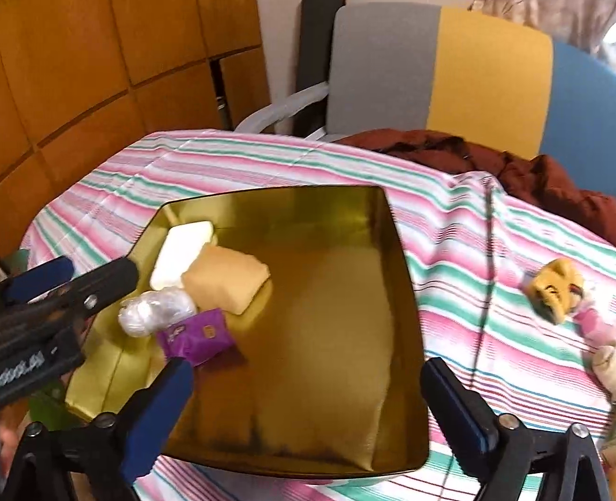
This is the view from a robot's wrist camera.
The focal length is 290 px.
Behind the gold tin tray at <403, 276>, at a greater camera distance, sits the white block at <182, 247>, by 3.4 in.
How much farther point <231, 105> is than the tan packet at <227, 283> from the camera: 36.4 in.
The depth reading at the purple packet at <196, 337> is 8.4 in.
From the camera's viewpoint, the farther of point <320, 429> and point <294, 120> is point <294, 120>.
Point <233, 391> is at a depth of 8.4 in.
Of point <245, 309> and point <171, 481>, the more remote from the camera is point <245, 309>.
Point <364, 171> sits 17.3 in from the camera.
